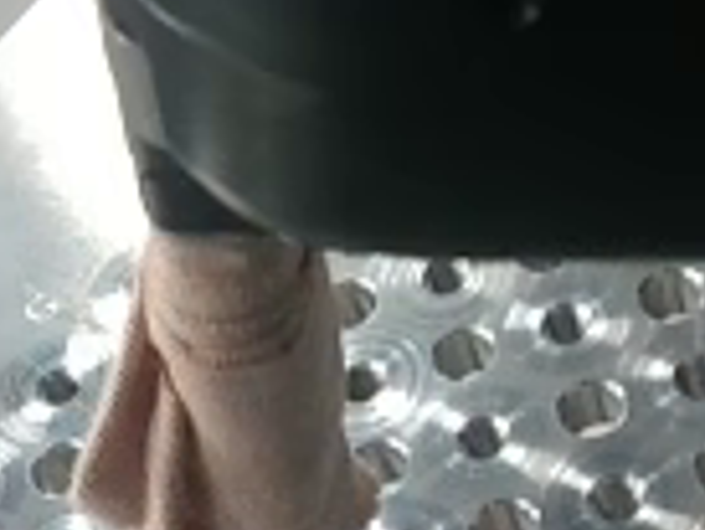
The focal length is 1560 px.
For this image, determine the depth of pixel <367, 445>.
20.1 centimetres
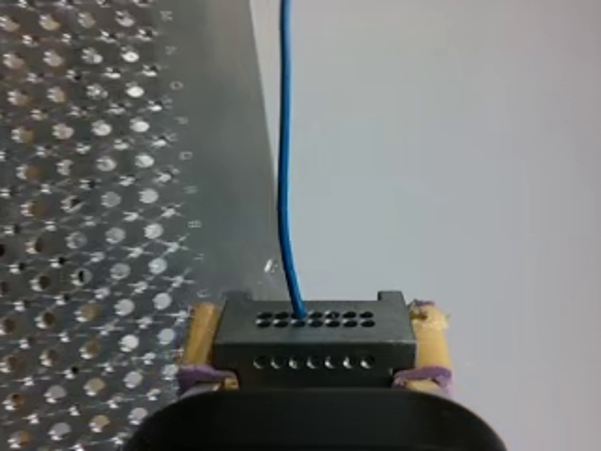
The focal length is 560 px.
For this image, determine the depth of pixel <213, 121>.
33.2 centimetres
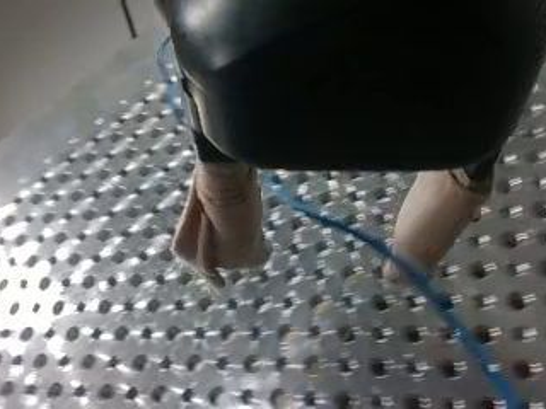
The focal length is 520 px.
For this image, determine the depth of pixel <442, 275>.
22.4 centimetres
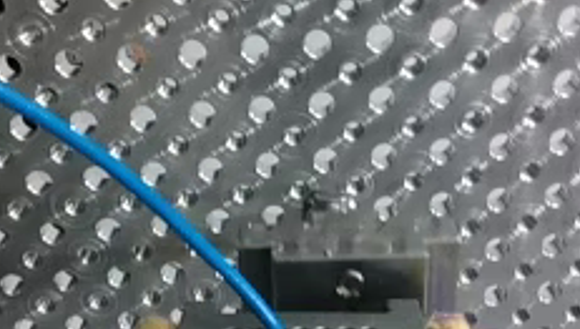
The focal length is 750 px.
For this image, determine the depth of pixel <342, 56>.
26.6 centimetres
